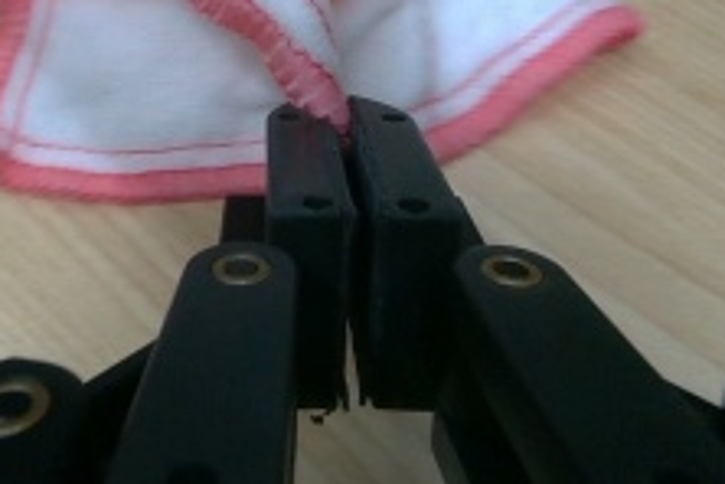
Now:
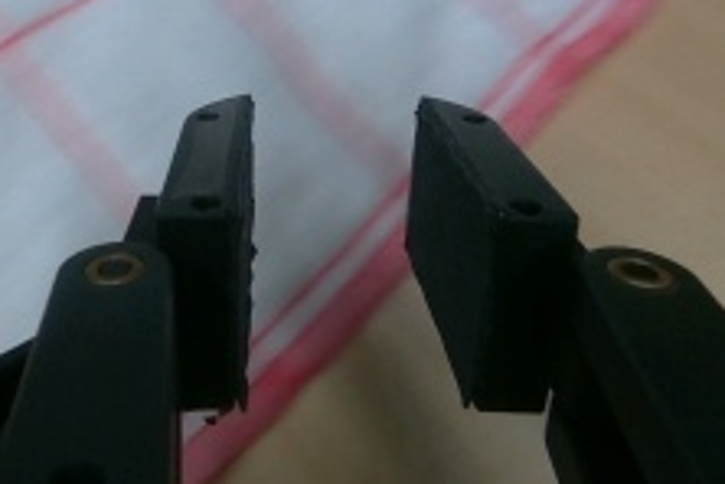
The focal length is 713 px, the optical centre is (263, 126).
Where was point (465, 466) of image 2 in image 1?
out of view
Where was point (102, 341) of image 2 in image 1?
on the gripper
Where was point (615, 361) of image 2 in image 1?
on the gripper
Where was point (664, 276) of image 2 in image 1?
on the gripper
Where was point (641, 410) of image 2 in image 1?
on the gripper
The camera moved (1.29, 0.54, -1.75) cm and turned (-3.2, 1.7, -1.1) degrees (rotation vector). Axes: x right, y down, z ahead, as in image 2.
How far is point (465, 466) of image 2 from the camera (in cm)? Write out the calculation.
Same point in image 1: out of view, so can't triangulate
Depth ≈ 12.0 cm
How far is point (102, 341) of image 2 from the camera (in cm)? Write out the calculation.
Same point in image 1: it moves with the camera, so can't triangulate
Depth ≈ 6.0 cm
